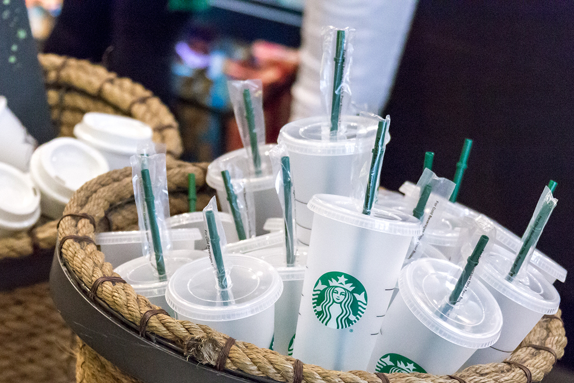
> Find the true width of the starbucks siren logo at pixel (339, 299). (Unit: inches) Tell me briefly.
Somewhere near 1.9 inches.
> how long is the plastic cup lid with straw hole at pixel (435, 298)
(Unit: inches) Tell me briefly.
4.0 inches, roughly.
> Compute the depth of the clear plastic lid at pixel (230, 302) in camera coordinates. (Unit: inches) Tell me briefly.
Estimated at 28.5 inches.
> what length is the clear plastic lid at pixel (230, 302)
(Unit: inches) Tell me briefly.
3.9 inches.
